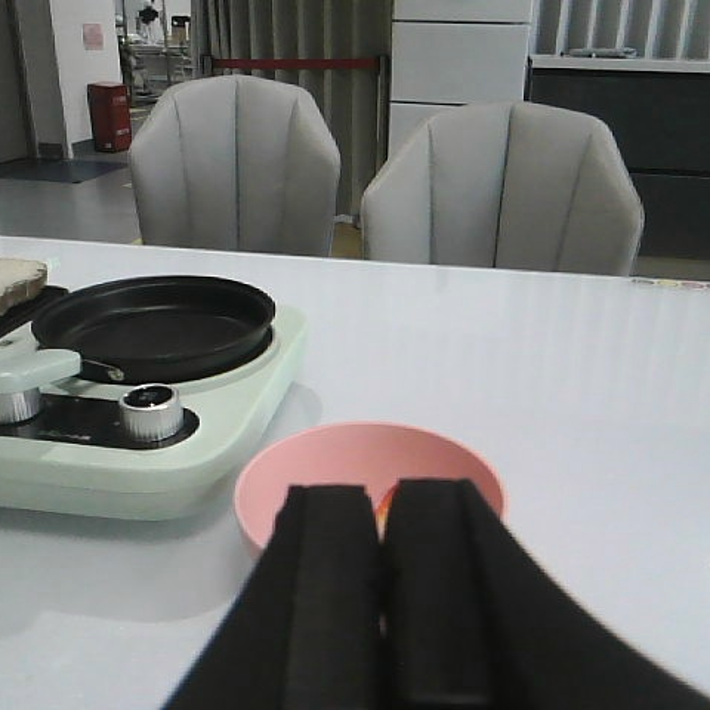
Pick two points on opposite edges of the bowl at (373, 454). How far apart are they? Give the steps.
Real size ≈ 13.5 cm
Opposite edges: (234, 497), (485, 459)
Size in pixels = √((485 − 234)² + (497 − 459)²) = 254 px
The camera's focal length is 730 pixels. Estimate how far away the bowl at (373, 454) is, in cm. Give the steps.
Distance from the camera = focal length × real size ÷ size in pixels = 730 × 13.5 ÷ 254 = 38.8 cm
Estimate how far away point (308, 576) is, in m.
0.088
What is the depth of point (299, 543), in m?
0.096
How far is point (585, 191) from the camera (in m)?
1.245
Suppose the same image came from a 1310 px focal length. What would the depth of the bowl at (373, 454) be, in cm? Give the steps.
Distance from the camera = focal length × real size ÷ size in pixels = 1310 × 13.5 ÷ 254 = 69.6 cm
